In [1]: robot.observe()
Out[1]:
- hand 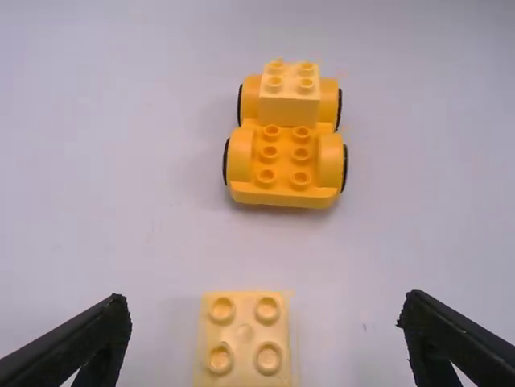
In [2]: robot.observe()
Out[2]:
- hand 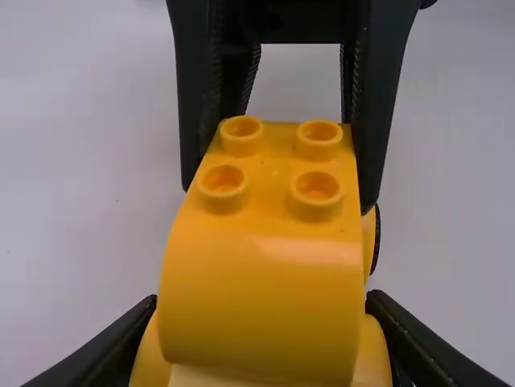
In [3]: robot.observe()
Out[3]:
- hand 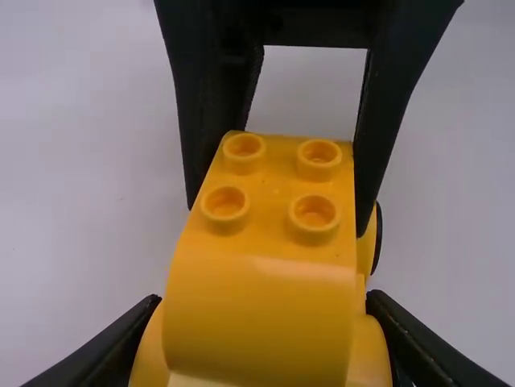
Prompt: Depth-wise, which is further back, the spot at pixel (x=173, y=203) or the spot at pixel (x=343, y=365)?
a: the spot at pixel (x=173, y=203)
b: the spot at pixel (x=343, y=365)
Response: a

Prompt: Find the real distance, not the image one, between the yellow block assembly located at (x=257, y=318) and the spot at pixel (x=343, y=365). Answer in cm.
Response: 1.8 centimeters.

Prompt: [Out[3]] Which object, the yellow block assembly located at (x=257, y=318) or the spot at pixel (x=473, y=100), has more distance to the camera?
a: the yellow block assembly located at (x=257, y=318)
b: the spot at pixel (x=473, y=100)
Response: b

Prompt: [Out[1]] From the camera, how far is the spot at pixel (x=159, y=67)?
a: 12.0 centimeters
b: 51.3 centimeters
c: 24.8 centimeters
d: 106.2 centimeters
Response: c

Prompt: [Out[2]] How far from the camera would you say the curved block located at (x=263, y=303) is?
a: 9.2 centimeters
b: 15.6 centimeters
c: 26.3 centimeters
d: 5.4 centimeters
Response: d

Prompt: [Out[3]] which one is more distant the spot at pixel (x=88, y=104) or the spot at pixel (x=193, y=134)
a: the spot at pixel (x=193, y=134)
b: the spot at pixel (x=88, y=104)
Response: b

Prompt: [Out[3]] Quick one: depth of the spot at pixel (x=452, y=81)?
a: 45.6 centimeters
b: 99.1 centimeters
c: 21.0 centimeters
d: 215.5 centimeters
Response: c

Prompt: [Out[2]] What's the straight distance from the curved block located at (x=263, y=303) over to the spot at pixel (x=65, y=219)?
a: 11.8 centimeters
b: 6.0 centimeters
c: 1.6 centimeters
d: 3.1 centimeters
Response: a

